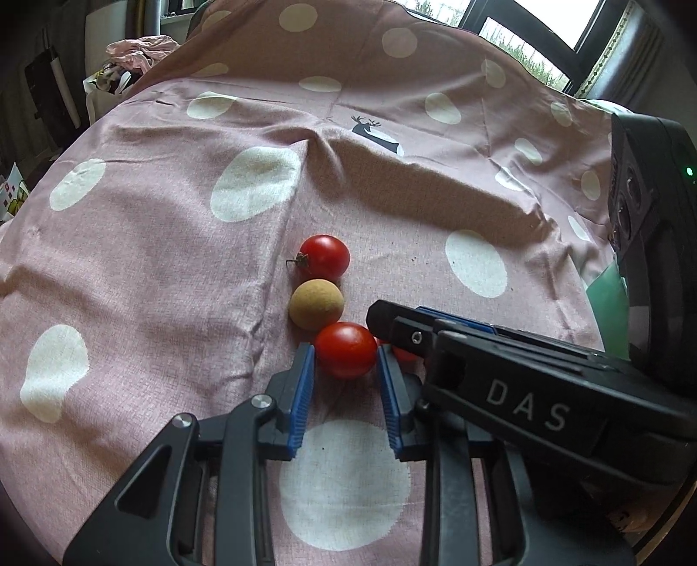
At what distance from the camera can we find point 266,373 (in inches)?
4.12

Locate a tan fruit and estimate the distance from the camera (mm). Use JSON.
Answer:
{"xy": [316, 303], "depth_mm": 128}

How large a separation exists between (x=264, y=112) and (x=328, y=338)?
239 millimetres

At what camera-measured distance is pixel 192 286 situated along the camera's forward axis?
0.118 m

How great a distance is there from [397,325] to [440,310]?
7.4 centimetres

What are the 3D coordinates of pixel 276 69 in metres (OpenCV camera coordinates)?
(-0.121, -0.356, 0.324)

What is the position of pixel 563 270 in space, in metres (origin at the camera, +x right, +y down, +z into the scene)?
(0.218, -0.015, 0.208)

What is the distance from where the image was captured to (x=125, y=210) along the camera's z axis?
0.139 m

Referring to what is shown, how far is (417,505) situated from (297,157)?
0.732ft

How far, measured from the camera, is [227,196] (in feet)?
0.510

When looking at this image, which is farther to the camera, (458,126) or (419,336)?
(458,126)

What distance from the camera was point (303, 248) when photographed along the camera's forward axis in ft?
0.472

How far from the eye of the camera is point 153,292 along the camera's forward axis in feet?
0.394

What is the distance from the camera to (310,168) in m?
0.182

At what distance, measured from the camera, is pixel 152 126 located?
0.182 meters

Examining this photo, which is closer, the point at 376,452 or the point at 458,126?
the point at 376,452

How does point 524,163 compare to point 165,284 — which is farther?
point 524,163

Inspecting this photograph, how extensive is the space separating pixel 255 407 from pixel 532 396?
74 millimetres
